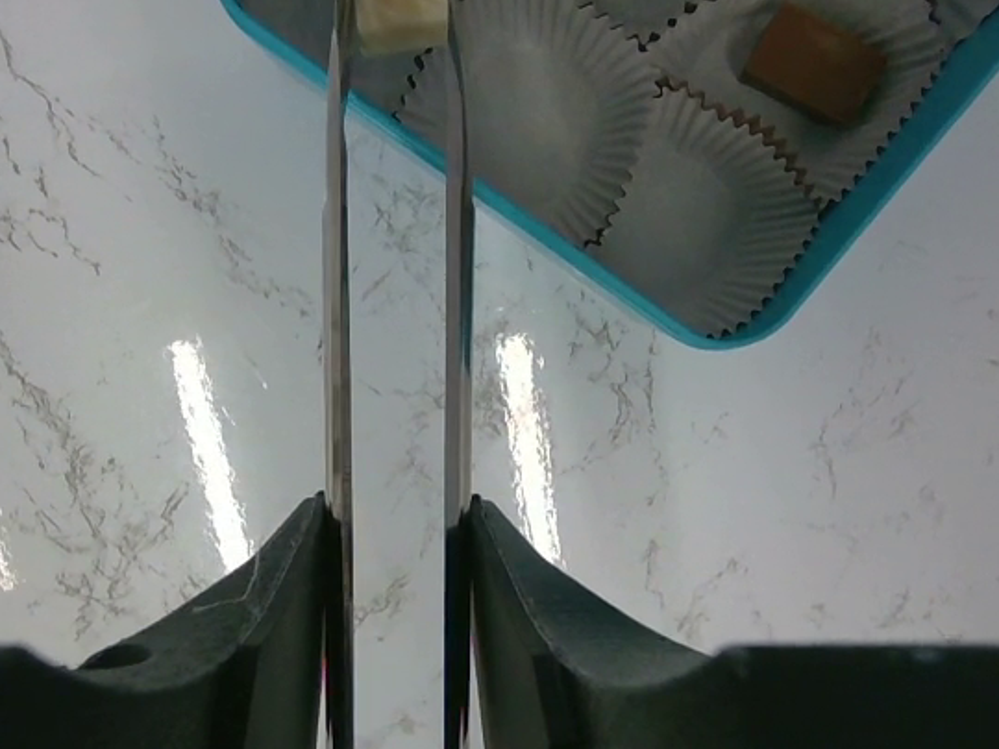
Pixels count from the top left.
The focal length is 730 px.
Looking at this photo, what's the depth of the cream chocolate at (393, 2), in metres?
0.127
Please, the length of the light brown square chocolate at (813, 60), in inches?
1.5
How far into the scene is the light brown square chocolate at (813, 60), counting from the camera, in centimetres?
21.1
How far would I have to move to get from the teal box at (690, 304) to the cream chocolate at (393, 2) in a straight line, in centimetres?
14.7
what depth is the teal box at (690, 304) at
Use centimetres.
23.3
